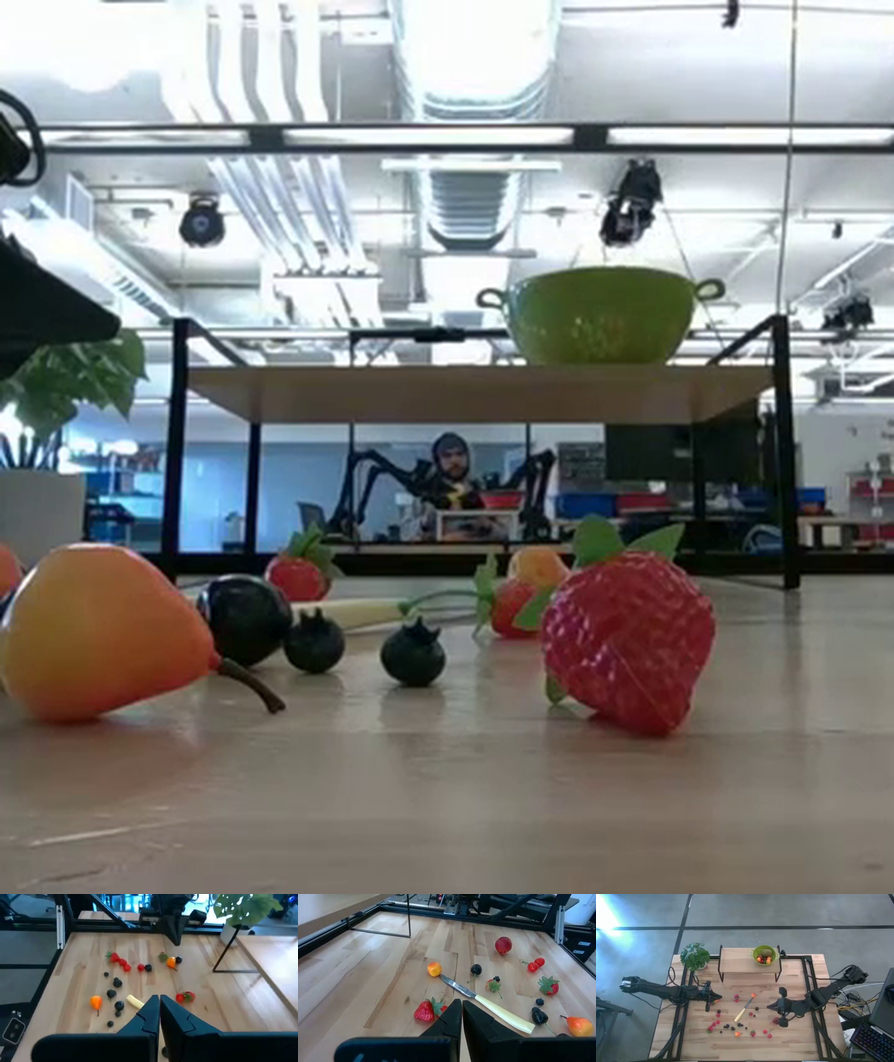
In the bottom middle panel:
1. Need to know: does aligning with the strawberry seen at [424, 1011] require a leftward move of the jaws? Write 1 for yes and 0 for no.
1
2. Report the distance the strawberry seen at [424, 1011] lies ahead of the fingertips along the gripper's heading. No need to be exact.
11 centimeters
